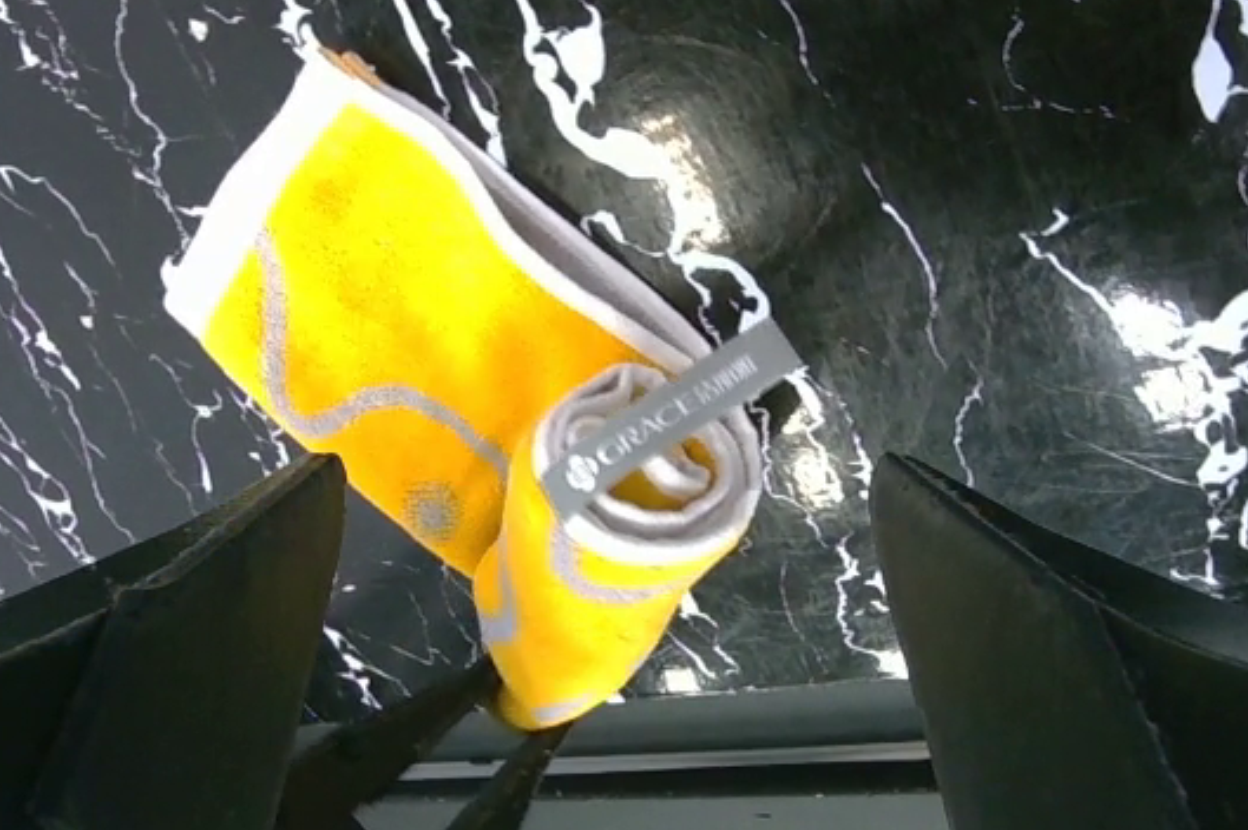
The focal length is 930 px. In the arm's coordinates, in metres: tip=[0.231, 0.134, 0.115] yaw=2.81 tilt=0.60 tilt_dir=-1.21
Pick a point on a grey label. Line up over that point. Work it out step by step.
Grey label: pixel (751, 361)
Where the gripper would land: (773, 282)
Gap right in the picture: about 0.005 m (measured in the arm's xy plane; from this camera angle, the point appears left of the landing spot)
Gap up in the picture: about -0.006 m
Picture right, in the arm's axes = (cos(yaw), sin(yaw)) = (cos(2.81), sin(2.81)) = (-0.946, 0.326)
Picture up, in the arm's axes = (-sin(yaw), cos(yaw)) = (-0.326, -0.946)
Move = gap right * picture right + gap up * picture up = 0.005 * (-0.946, 0.326) + (-0.006) * (-0.326, -0.946) = (-0.003, 0.007) m
New position = tip + move = (0.231, 0.134) + (-0.003, 0.007) = (0.228, 0.141) m
Distance to move = sqrt((-0.003)^2 + 0.007^2) = 0.008 m
Lined up already (within 0.02 m)? 0.008 < 0.02, so yes
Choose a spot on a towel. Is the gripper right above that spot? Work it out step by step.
Towel: pixel (435, 336)
Where the gripper would land: (773, 282)
Gap right in the picture: about -0.098 m
Gap up in the picture: about -0.025 m
Picture right, in the arm's axes = (cos(yaw), sin(yaw)) = (cos(2.81), sin(2.81)) = (-0.946, 0.326)
Picture up, in the arm's axes = (-sin(yaw), cos(yaw)) = (-0.326, -0.946)
Move = gap right * picture right + gap up * picture up = -0.098 * (-0.946, 0.326) + (-0.025) * (-0.326, -0.946) = (0.101, -0.008) m
New position = tip + move = (0.231, 0.134) + (0.101, -0.008) = (0.332, 0.126) m
Distance to move = sqrt(0.101^2 + (-0.008)^2) = 0.101 m
Lined up (within 0.02 m)? 0.101 >= 0.02, so no
